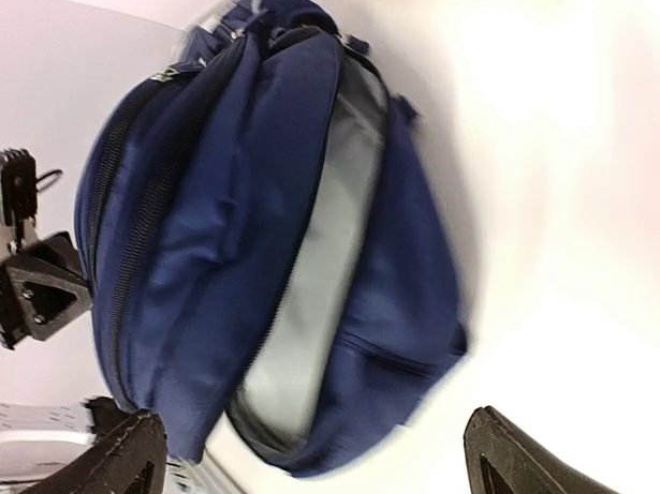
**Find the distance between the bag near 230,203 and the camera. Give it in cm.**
16.1 cm

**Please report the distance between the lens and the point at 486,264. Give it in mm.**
219 mm

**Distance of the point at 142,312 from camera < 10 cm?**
No

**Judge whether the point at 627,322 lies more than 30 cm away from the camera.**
No

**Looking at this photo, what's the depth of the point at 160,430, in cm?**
8.7 cm

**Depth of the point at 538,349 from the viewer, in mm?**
191 mm

